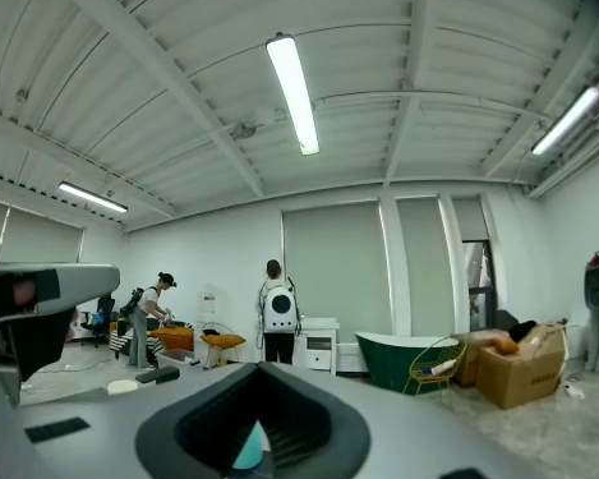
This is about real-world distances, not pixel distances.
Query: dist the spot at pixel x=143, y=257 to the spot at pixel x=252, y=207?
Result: 2.694 m
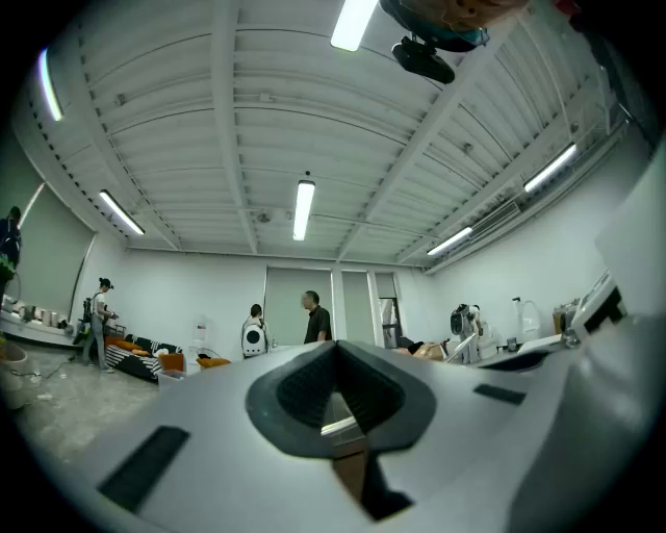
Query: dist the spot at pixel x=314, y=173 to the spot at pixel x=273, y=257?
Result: 2.266 m
